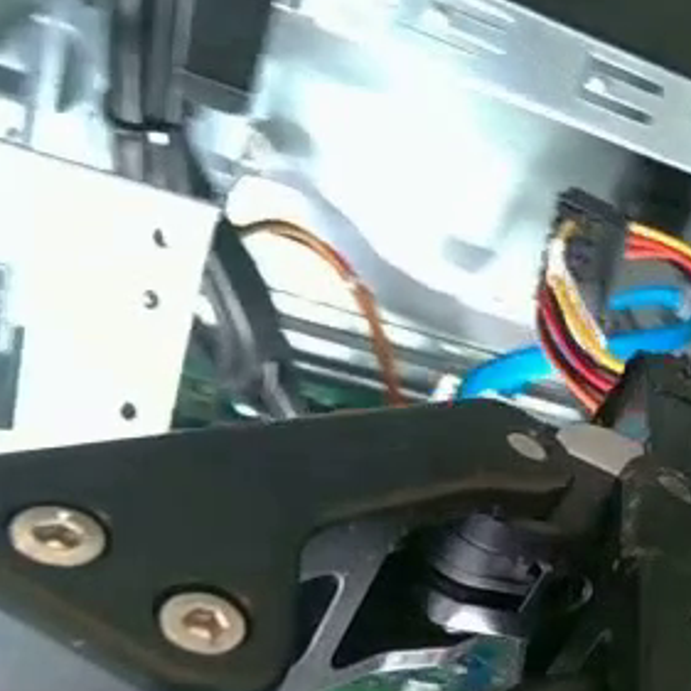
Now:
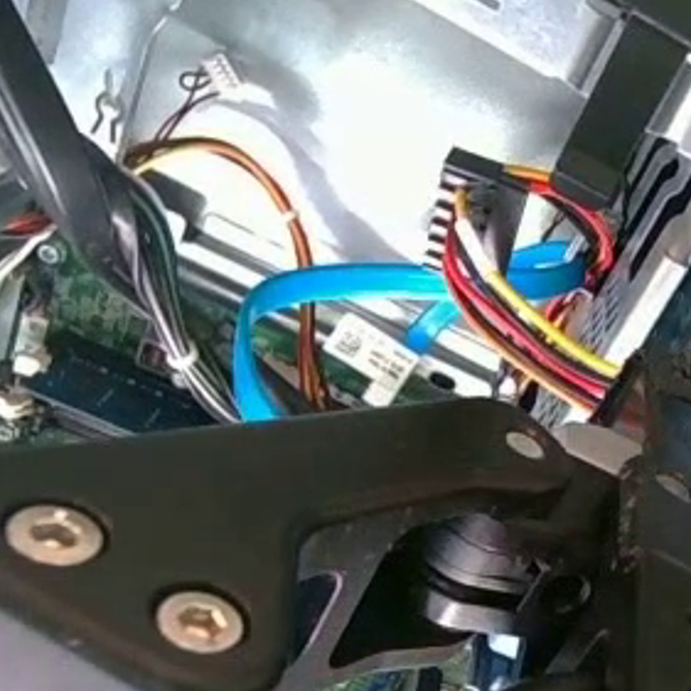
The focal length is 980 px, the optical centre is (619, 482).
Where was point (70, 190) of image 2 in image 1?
[260, 343]
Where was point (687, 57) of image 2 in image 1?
out of view
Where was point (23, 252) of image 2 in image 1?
hidden
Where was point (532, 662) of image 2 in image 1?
on the gripper
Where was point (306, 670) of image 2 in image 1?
on the gripper
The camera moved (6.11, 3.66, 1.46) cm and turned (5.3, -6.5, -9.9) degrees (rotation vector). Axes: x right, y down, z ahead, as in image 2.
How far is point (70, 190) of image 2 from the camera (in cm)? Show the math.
Same point in image 1: (260, 343)
Lens distortion: too large to triangulate
Estimated depth ≈ 18.5 cm
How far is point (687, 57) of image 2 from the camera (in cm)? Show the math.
Same point in image 1: out of view, so can't triangulate
Estimated depth ≈ 13.1 cm
